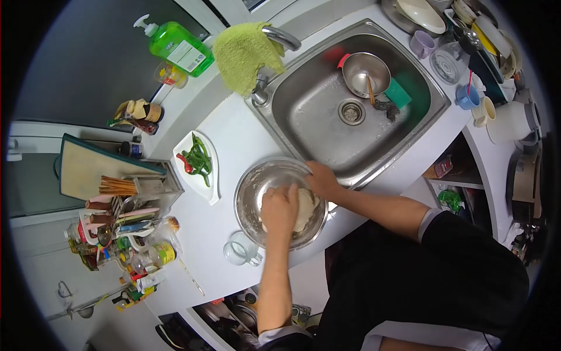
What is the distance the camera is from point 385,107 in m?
0.575

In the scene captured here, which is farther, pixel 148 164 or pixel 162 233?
pixel 162 233

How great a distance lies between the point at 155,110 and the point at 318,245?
2.246ft

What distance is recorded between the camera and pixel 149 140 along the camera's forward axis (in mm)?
534

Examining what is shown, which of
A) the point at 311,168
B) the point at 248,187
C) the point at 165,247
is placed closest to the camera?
the point at 311,168

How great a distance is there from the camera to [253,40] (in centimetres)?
21.6

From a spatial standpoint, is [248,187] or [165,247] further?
[165,247]

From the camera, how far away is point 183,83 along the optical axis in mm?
473

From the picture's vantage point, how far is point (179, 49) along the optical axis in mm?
324

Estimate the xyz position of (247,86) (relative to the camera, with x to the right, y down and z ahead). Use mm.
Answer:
(-85, -222, 398)

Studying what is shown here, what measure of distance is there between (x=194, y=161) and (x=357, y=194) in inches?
21.10

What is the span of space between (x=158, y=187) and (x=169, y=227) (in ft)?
0.689

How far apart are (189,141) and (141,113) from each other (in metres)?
0.212

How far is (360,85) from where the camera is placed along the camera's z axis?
640mm

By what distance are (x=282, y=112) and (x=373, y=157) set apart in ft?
1.289

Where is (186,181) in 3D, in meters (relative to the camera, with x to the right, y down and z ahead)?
(-0.353, 0.015, 0.600)

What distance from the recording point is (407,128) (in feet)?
1.954

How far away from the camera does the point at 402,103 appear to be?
58.7 cm

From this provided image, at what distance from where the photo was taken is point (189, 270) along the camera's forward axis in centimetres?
64.0

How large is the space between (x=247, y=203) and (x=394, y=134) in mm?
620

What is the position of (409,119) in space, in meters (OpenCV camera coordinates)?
(0.532, -0.240, 0.585)

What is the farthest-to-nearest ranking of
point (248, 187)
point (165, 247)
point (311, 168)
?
point (165, 247) > point (248, 187) > point (311, 168)
